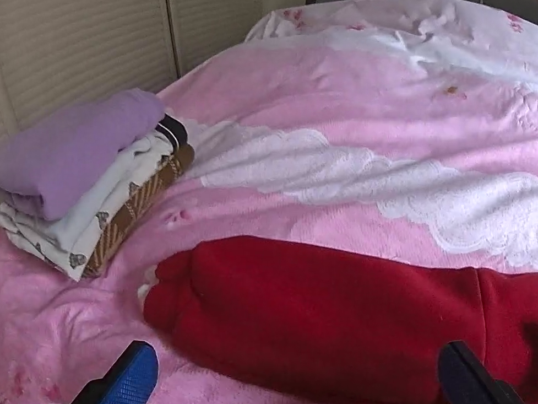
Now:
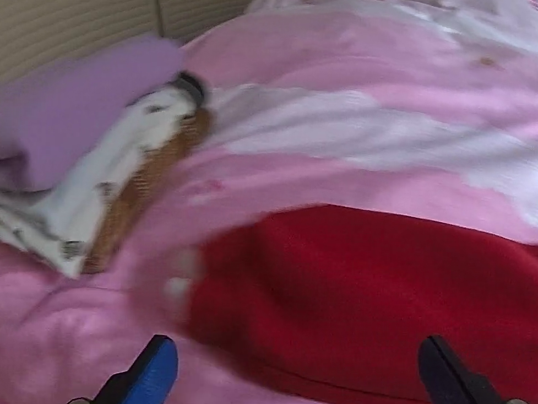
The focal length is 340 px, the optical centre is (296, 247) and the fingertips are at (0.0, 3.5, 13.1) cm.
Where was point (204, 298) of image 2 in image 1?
[154, 300]
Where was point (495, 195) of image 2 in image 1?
[410, 224]
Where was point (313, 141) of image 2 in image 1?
[266, 176]
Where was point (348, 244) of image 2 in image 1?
[256, 266]
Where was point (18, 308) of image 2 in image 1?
[37, 301]
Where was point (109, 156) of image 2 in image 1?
[105, 191]
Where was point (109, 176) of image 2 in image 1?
[104, 206]
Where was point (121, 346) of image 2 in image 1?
[108, 331]
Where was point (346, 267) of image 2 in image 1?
[250, 283]
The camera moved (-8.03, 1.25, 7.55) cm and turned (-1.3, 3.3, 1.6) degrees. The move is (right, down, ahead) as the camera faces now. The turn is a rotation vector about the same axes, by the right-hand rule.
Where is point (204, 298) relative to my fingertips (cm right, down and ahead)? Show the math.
Match in image 1: (154, 300)
Lens distortion: too large to triangulate
Depth by eye ~ 18.9 cm
Right of the camera ~ -5.3 cm
Down from the camera ~ 3.0 cm
Offset = (right, down, depth) - fingertips = (-5.3, 3.0, 18.9) - (0.0, 3.5, 13.1) = (-5.3, -0.5, 5.8) cm
Is that point where the fingertips would close? no
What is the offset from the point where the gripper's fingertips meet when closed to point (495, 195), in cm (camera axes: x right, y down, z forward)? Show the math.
Match in image 1: (410, 224)
Lens distortion: too large to triangulate
Depth by eye ~ 25.8 cm
Right of the camera ~ 17.4 cm
Down from the camera ~ -4.5 cm
Offset = (right, down, depth) - fingertips = (17.4, -4.5, 25.8) - (0.0, 3.5, 13.1) = (17.4, -8.0, 12.7) cm
Is that point where the fingertips would close? no
